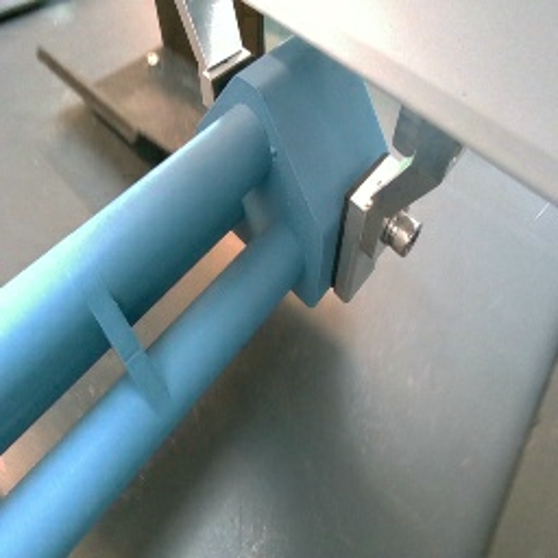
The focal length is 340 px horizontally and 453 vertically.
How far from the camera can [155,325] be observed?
166mm

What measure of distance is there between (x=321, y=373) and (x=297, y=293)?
0.096 ft

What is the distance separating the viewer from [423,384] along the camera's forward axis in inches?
5.86

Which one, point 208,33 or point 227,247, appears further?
point 227,247

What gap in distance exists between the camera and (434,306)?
16.8cm

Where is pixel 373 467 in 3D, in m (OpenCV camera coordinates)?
(0.040, 0.056, 0.133)

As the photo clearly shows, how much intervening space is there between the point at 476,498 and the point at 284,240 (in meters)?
0.103

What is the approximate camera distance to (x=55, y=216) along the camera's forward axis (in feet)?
0.672

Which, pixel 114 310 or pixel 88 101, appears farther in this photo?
pixel 88 101

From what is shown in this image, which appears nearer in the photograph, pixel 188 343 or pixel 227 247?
pixel 188 343

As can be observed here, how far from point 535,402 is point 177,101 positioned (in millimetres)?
254

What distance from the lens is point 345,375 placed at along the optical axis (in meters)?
0.151

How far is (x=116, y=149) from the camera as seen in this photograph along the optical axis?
0.237 meters

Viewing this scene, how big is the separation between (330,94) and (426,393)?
10.2cm

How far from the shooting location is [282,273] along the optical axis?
132 mm

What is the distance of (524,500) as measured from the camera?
0.377 ft

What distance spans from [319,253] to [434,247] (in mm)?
93

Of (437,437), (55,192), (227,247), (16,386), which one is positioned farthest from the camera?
(55,192)

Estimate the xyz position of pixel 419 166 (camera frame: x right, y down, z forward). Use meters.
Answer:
(0.044, -0.025, 0.102)

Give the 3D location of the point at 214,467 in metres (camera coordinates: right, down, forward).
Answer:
(-0.023, 0.056, 0.134)

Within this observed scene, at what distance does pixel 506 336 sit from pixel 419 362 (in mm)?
45

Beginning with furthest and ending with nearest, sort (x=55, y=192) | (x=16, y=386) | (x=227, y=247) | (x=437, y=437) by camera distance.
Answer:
(x=55, y=192), (x=227, y=247), (x=437, y=437), (x=16, y=386)

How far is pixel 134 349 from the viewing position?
0.097 metres
